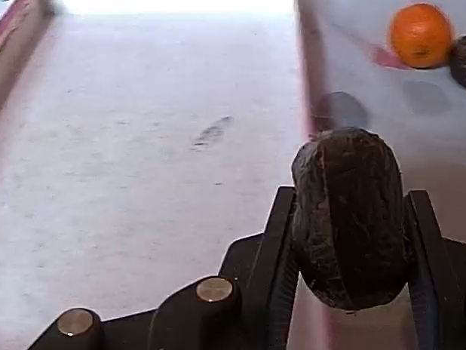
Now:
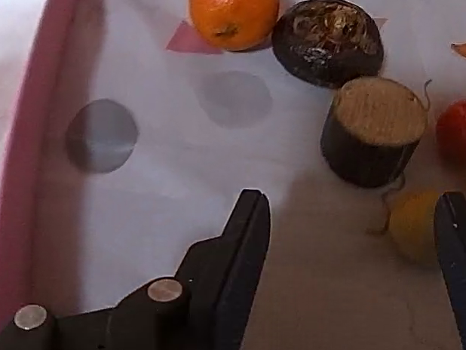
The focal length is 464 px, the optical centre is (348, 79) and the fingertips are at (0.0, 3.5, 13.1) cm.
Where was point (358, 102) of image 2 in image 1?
out of view
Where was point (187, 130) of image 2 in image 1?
[399, 116]
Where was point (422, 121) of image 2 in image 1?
out of view
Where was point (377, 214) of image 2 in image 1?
out of view
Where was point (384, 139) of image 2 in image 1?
out of view
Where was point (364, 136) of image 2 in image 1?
out of view
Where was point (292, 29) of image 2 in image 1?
[461, 53]
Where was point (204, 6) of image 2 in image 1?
[405, 34]
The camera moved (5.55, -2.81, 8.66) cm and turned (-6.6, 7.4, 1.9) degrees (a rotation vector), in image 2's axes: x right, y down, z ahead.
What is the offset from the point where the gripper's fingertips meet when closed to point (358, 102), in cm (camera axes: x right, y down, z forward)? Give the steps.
Match in image 1: out of view, so can't triangulate
Depth ≈ 16.6 cm
Right of the camera = (x - centre x) × depth / focal length = (358 - 348) × 16.6 / 464 = 0.4 cm
Down from the camera = (y - centre y) × depth / focal length = (102 - 79) × 16.6 / 464 = 0.8 cm
Offset = (right, down, depth) - fingertips = (0.4, 0.8, 16.6) - (0.0, 3.5, 13.1) = (0.4, -2.7, 3.5) cm
If I closed now, would that point be between the fingertips? no
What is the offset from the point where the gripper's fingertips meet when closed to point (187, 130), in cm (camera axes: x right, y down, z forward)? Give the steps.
Match in image 1: (399, 116)
Lens distortion: small
Without the rotation = (399, 116) rotated by (6.6, -7.4, -1.9) degrees = (339, 62)
Disparity in x = 339 - 187 = 152 px
Pixels from centre = 339 - 348 = -9 px
Depth = (focal length × move right - pixels from centre × move ahead) / disparity = (464 × 5.55 - (-9) × 8.66) / 152 = (2575.2 - (-77.94)) / 152 = 2653.14 / 152 = 17.5 cm
Right of the camera ≈ -6.4 cm
Down from the camera ≈ 2.0 cm
Offset = (right, down, depth) - fingertips = (-6.4, 2.0, 17.5) - (0.0, 3.5, 13.1) = (-6.4, -1.5, 4.4) cm
If I closed now, would that point be between the fingertips? no
